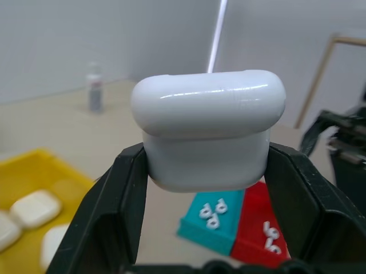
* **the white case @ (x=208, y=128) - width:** 5cm.
